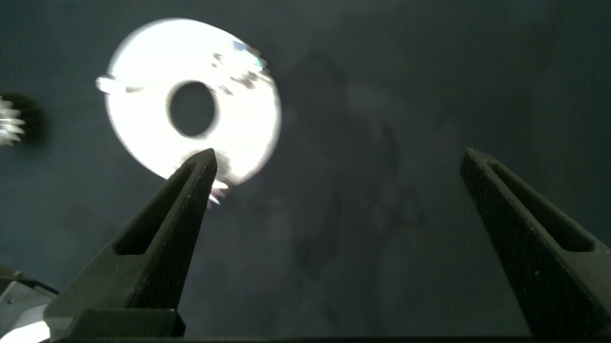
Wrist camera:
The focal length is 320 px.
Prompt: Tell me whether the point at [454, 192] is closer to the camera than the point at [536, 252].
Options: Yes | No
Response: No

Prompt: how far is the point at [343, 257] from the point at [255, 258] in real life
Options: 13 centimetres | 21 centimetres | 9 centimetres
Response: 9 centimetres

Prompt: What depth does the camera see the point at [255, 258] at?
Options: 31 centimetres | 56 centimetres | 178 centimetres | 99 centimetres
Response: 31 centimetres

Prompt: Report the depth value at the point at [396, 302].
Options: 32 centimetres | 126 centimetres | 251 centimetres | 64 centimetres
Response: 32 centimetres

